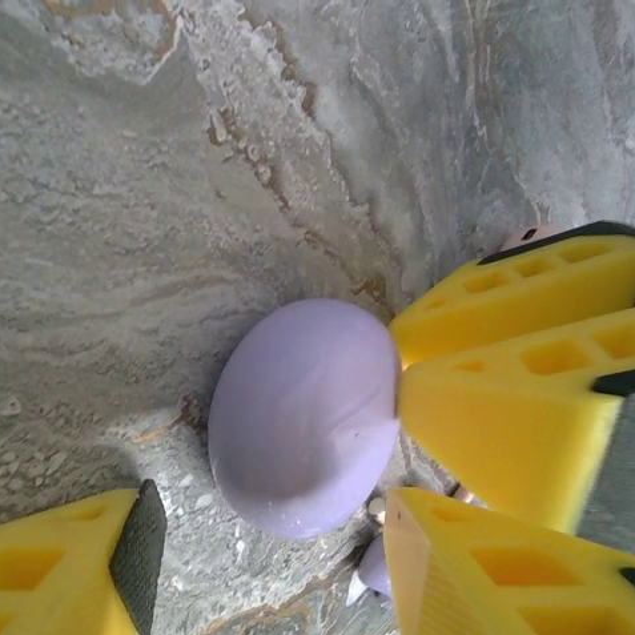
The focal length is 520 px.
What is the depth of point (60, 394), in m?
0.082
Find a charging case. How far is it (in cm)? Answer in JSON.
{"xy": [304, 406], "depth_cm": 9.3}
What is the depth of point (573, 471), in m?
0.086
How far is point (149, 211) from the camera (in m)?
0.087
